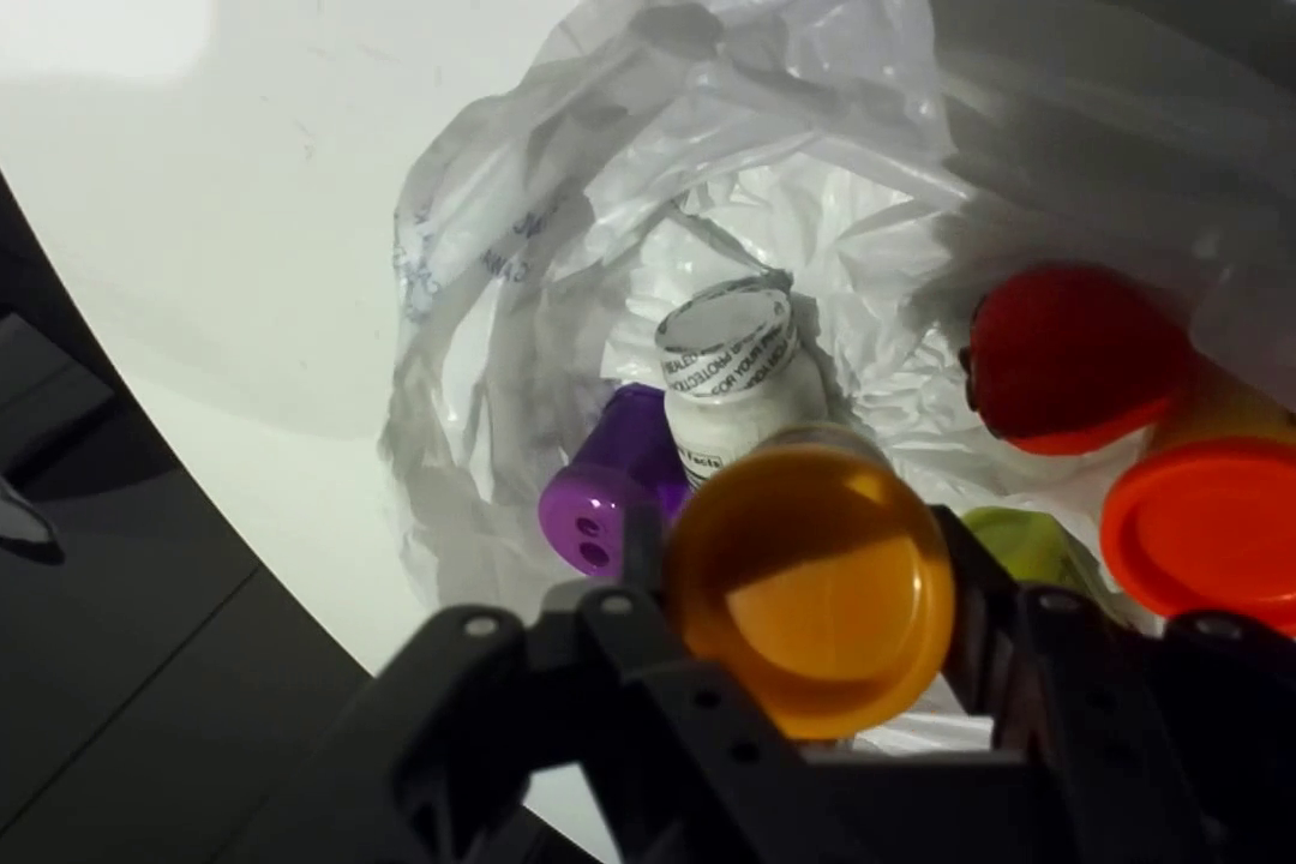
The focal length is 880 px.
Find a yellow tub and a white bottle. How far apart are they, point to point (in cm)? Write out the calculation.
Yellow tub: pixel (815, 599), depth ≈ 15.3 cm
White bottle: pixel (745, 396), depth ≈ 23.7 cm
Difference in the image plane ≈ 3.9 cm
Depth difference = 23.7 - 15.3 = 8.4 cm
Total distance = √(difference in the image plane² + depth difference²) = √(3.9² + 8.4²) = 9.3 cm
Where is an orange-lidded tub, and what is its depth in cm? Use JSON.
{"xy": [1247, 540], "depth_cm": 18.4}
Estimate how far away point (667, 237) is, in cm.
25.2
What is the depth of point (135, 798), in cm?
194.8
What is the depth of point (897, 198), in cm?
21.6
